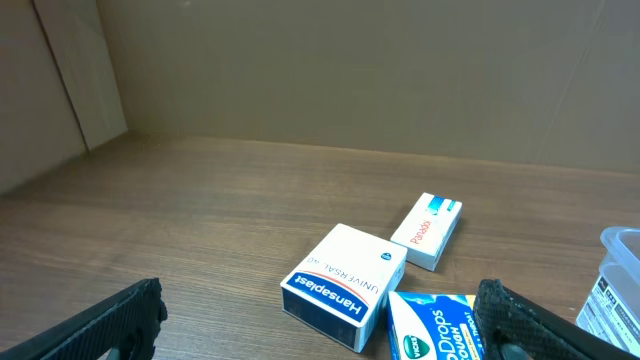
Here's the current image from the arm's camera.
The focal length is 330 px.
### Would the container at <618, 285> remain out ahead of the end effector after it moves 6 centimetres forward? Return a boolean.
true

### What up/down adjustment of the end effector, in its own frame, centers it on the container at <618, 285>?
9 centimetres down

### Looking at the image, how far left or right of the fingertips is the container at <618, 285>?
21 centimetres right

